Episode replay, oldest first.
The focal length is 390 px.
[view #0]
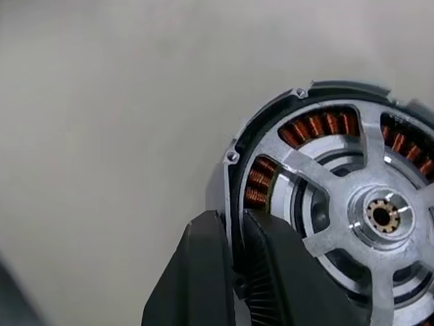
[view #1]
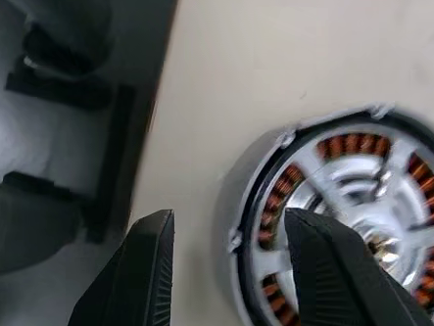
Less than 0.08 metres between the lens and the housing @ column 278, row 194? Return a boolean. false
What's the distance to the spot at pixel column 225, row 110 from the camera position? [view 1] 0.145 metres
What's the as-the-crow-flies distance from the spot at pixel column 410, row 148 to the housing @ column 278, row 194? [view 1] 0.045 metres
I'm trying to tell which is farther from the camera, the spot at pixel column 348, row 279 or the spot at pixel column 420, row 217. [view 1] the spot at pixel column 420, row 217
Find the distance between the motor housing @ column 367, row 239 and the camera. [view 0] 0.103 metres
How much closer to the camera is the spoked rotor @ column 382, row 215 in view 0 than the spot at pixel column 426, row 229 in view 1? 0.032 metres
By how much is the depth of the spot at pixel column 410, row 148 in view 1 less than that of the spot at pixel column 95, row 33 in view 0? 0.035 metres
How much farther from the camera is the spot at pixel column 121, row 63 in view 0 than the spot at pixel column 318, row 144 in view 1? 0.033 metres
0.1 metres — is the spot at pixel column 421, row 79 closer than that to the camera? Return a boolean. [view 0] false
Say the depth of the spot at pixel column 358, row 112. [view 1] 0.134 metres
